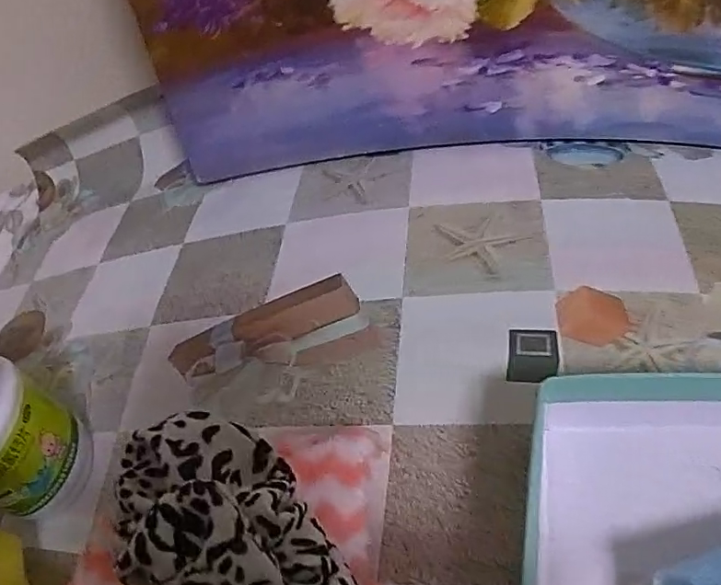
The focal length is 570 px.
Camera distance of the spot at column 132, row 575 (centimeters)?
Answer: It's 11.9 cm away.
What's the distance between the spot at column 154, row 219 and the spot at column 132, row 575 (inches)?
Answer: Looks like 10.8 in.
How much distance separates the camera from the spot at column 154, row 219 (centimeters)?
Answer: Estimated at 35.3 cm.
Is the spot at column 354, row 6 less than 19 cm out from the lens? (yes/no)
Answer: No.
